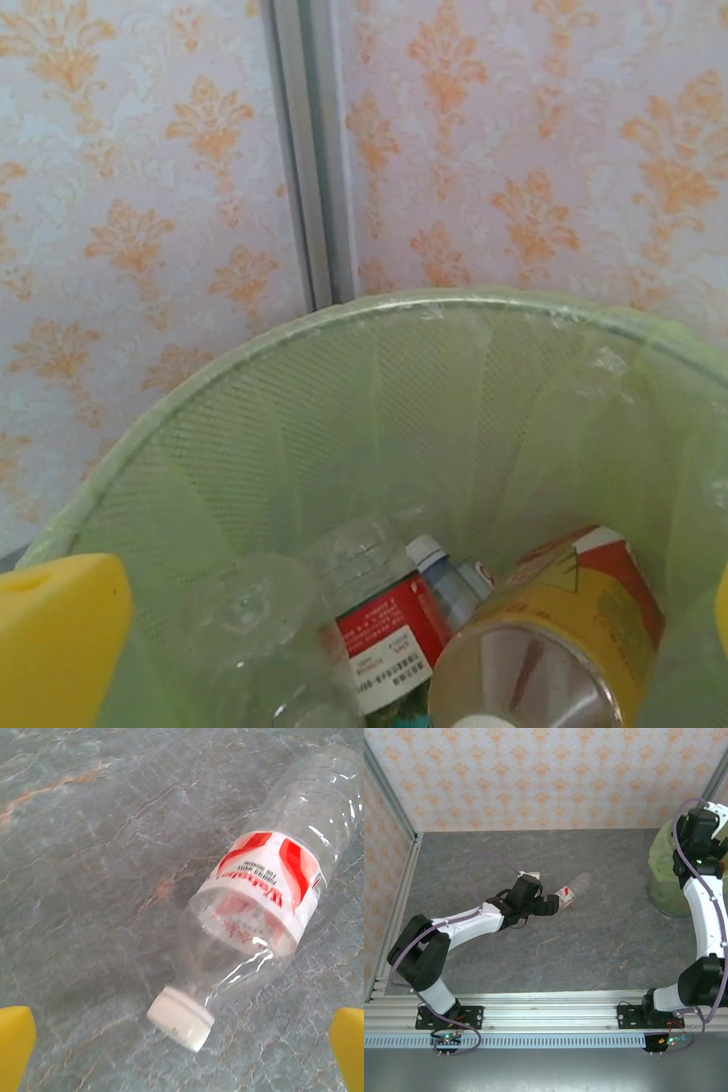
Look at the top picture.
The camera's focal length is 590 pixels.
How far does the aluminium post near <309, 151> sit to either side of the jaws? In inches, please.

left: 3.1

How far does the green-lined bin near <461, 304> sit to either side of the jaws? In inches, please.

right: 0.7

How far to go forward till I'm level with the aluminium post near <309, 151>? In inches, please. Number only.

14.5

